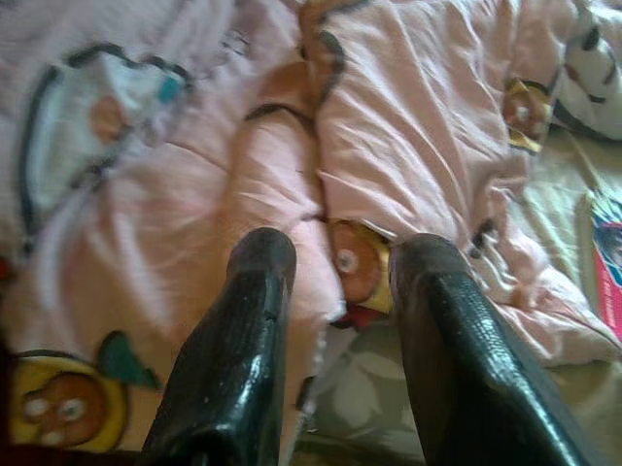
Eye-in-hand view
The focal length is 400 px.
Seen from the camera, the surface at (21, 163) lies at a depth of 254 millimeters.
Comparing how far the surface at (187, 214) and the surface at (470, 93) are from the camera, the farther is the surface at (470, 93).
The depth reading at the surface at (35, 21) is 288 millimeters.
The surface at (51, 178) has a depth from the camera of 263 millimeters.
